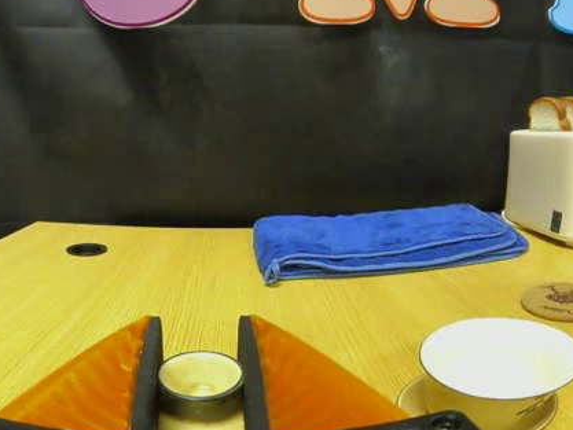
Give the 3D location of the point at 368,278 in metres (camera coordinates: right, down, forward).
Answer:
(0.091, 0.080, 0.474)

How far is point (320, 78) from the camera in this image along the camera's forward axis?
0.609 m

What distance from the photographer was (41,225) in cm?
61.2

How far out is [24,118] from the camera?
22.50 inches

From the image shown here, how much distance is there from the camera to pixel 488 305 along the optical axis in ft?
1.244

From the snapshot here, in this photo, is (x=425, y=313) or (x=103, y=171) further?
(x=103, y=171)

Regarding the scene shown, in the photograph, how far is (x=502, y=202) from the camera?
0.685 meters

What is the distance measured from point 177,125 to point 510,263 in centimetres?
50.5

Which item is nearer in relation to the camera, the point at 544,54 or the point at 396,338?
the point at 396,338

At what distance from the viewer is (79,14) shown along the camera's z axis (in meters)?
0.548

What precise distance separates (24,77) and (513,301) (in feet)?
2.361

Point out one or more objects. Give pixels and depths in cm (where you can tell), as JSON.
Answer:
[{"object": "round coaster", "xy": [565, 301]}, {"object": "white toaster", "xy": [561, 184], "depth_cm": 50.1}, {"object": "open teacup", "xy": [500, 363]}, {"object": "folded blue towel", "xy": [382, 241], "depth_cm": 54.4}, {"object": "teacup lid", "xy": [201, 381]}]

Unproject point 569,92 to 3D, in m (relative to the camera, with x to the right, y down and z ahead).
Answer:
(0.507, -0.200, 0.628)

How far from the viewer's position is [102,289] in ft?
1.319

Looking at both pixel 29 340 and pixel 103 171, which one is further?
pixel 103 171

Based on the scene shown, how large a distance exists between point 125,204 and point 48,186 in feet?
0.431

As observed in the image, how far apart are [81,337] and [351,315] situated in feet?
0.733

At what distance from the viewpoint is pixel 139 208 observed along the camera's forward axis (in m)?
0.657
